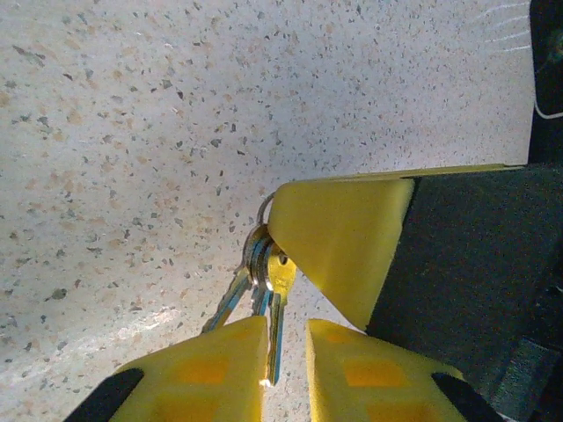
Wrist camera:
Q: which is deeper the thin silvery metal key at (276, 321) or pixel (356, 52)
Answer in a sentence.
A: I'd go with pixel (356, 52).
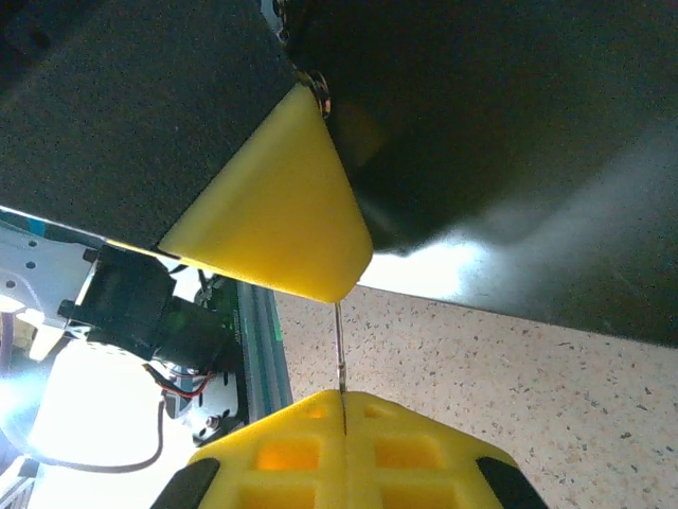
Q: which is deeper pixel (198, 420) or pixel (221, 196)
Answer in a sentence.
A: I'd go with pixel (198, 420).
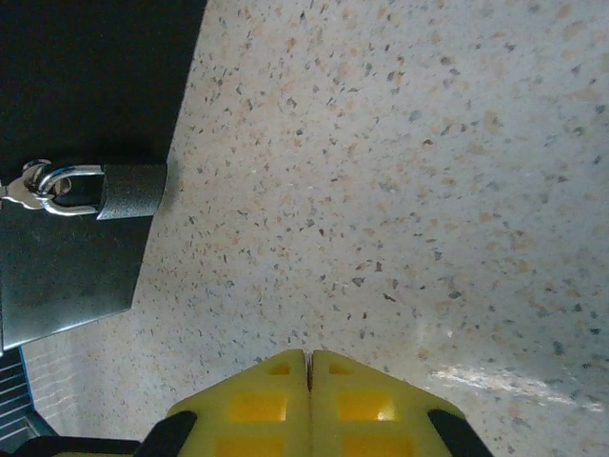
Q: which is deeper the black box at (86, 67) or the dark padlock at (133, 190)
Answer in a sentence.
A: I'd go with the dark padlock.
